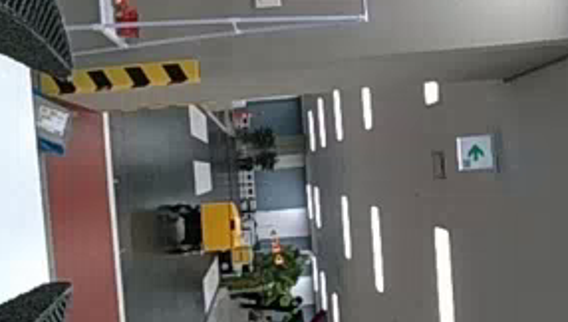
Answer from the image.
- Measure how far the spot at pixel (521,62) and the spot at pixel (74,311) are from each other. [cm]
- They're about 279.8 cm apart.
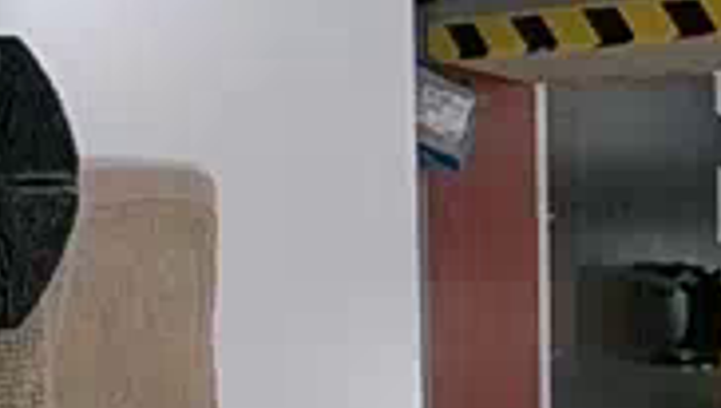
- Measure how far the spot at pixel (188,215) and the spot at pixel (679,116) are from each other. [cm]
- They're about 526.5 cm apart.
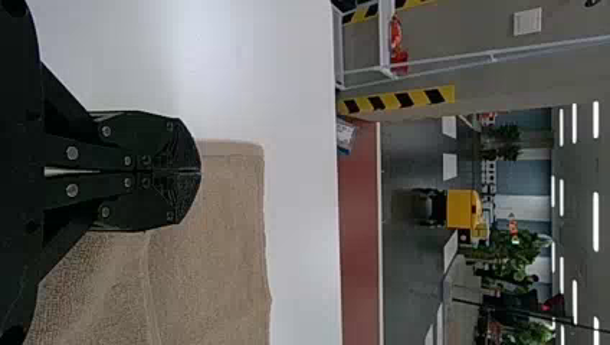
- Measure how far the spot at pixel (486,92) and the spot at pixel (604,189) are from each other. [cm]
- They're about 655.6 cm apart.
